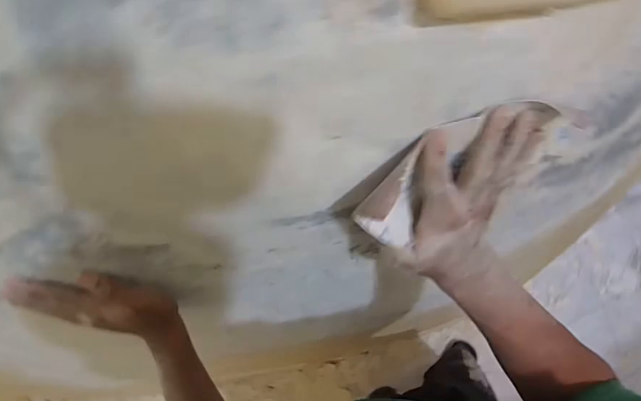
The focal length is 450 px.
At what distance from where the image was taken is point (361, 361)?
1437mm

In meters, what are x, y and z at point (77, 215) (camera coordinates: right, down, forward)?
(-0.145, 0.014, 0.240)

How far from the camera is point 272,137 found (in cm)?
21.5

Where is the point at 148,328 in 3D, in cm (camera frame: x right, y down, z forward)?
(-14.6, 11.5, 35.7)

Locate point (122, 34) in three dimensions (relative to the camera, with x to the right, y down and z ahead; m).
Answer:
(-0.069, -0.055, 0.136)

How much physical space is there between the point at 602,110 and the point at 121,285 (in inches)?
16.42

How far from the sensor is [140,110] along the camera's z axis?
6.82 inches

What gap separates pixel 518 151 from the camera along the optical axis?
287 millimetres

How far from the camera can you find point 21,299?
0.33 metres

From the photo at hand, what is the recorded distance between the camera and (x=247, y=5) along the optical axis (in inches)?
5.59

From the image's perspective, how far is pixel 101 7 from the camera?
0.12m

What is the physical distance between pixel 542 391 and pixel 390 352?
1136 millimetres

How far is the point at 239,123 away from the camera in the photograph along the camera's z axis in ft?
0.65

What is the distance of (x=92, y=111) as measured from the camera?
0.17 metres
